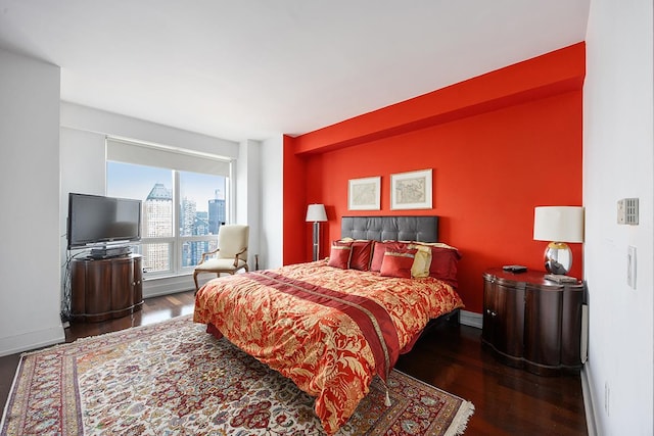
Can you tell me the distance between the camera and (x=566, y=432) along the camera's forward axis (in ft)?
5.33

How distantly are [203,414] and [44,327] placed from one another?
223 centimetres

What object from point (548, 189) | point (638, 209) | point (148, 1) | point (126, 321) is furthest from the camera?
point (126, 321)

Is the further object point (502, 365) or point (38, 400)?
point (502, 365)

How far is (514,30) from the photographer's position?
217 centimetres

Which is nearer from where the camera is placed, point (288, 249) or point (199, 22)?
point (199, 22)

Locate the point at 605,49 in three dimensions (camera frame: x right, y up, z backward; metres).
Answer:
(1.47, 0.89, -1.48)

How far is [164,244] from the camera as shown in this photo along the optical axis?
15.7ft

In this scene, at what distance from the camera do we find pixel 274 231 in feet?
16.6

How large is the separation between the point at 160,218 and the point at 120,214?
857mm

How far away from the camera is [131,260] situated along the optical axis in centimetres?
371

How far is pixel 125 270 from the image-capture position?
143 inches

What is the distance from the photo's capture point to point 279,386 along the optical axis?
81.4 inches

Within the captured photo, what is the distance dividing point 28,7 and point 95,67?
0.80m

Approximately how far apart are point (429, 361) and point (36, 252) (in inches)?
152

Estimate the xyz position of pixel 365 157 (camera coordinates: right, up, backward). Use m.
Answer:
(0.60, 0.94, -4.34)

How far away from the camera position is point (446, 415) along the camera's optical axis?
5.79 ft

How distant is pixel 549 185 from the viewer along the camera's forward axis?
9.07 feet

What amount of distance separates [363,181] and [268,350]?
2947 millimetres

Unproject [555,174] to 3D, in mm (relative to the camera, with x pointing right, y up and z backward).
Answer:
(2233, 430, -2727)

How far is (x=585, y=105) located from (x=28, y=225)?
525 centimetres

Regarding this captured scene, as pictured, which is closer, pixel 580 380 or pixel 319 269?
pixel 580 380

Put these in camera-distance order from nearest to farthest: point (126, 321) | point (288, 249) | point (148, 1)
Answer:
point (148, 1) < point (126, 321) < point (288, 249)
